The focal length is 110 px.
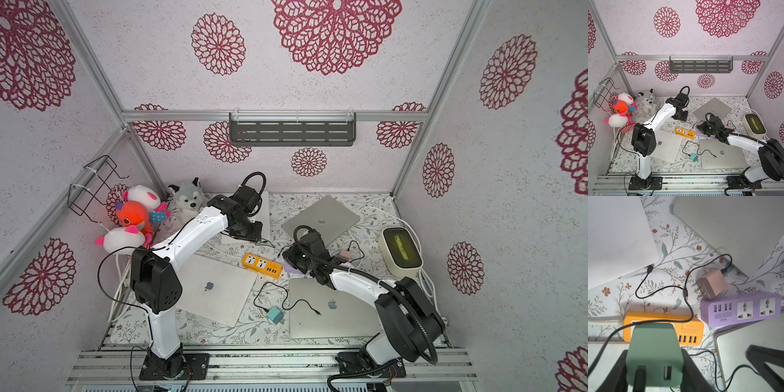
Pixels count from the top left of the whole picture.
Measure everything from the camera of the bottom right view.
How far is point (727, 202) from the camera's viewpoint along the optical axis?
22.2cm

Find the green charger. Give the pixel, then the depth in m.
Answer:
(654, 354), 0.073 m

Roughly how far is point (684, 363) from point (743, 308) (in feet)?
0.698

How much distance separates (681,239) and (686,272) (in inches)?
2.37

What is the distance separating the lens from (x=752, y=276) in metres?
0.278

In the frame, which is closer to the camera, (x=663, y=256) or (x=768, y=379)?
(x=768, y=379)

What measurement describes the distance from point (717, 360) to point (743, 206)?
300mm

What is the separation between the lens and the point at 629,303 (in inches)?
7.88

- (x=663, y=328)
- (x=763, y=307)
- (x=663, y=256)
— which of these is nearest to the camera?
(x=663, y=328)

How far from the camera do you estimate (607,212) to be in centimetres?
15.6

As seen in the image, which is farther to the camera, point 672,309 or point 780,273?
point 780,273

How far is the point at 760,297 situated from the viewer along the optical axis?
0.883 feet

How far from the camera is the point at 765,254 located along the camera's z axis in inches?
10.33

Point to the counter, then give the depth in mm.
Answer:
(677, 247), 217 mm

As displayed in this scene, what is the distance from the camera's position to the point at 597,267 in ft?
0.529

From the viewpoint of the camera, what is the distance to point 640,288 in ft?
0.668

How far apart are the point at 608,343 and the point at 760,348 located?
0.243m

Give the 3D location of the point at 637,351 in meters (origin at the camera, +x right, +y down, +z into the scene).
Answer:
(-0.034, 0.038, 0.072)

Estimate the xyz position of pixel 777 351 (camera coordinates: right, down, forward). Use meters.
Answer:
(0.094, 0.057, 0.149)
